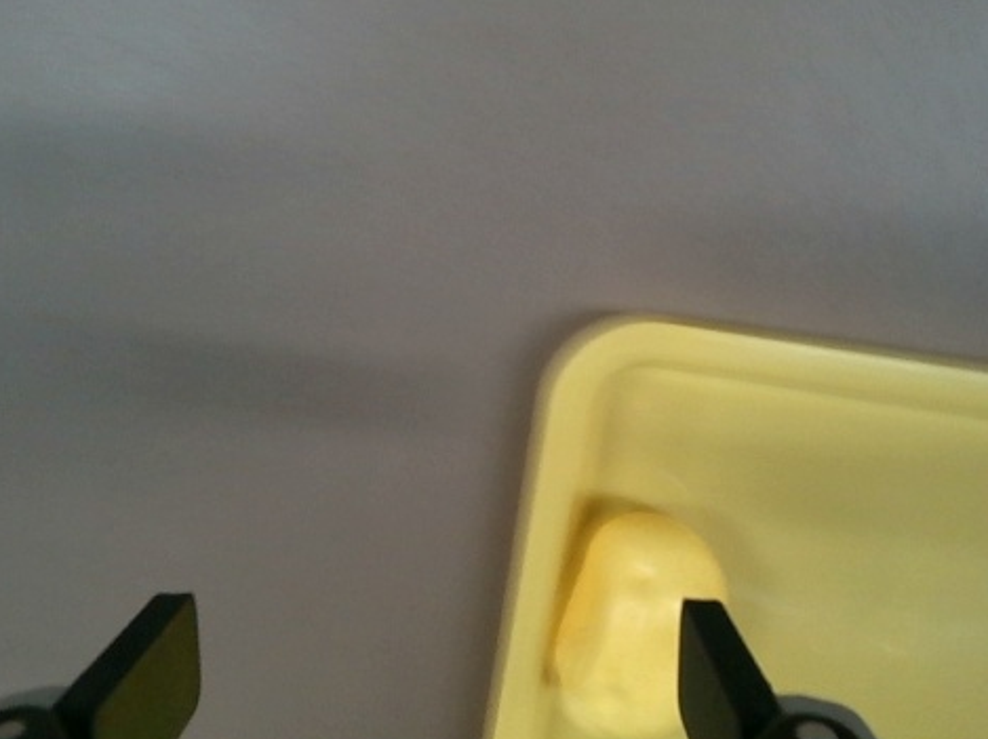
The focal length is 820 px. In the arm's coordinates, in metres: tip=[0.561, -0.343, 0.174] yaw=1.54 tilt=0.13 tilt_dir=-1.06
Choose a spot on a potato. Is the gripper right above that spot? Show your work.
Potato: pixel (637, 617)
Where the gripper would land: (513, 429)
Offset right in the image ≈ 0.048 m
Offset up in the image ≈ -0.060 m
Image right, in the arm's axes = (cos(yaw), sin(yaw)) = (cos(1.54), sin(1.54)) = (0.031, 1.000)
Image up, in the arm's axes = (-sin(yaw), cos(yaw)) = (-1.000, 0.031)
Move = offset right × image right + offset up × image up = 0.048 × (0.031, 1.000) + (-0.060) × (-1.000, 0.031) = (0.061, 0.046) m
New position = tip + move = (0.561, -0.343) + (0.061, 0.046) = (0.622, -0.297) m
Length of the move = √(0.061² + 0.046²) = 0.076 m
Lined up (within 0.02 m)? 0.076 ≥ 0.02, so no
